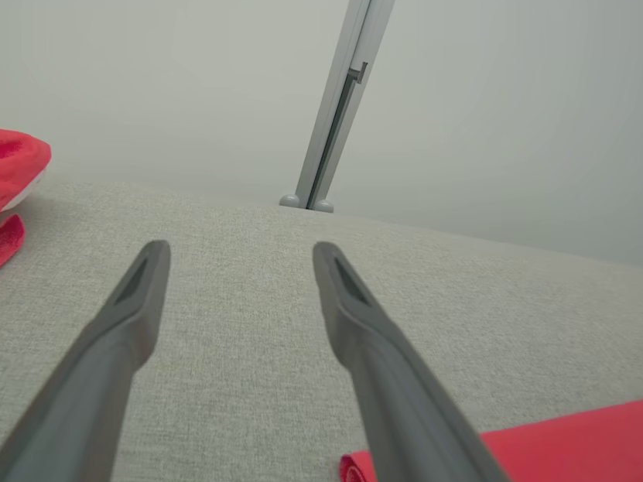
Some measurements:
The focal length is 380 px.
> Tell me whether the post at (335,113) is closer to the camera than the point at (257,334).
No.
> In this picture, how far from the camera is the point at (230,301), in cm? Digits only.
26.9
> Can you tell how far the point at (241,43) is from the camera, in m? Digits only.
0.596
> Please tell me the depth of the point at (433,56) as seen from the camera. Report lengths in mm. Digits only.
665
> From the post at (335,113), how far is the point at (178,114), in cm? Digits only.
28.6
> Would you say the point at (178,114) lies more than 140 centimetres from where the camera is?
No.
